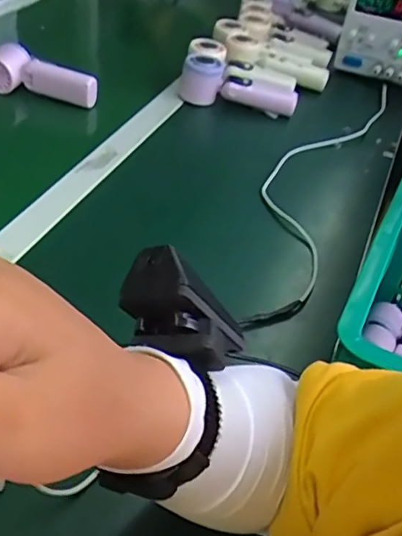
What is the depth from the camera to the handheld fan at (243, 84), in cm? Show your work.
Edge pixels: (180, 76), (297, 96)
Actual size across the line of sight ≈ 17.9 cm
Size in pixels = √((297 − 180)² + (96 − 76)²) = 119 px
Focal length ≈ 560 px
Distance = focal length × actual size / size in pixels = 560 × 17.9 / 119 = 84.2 cm
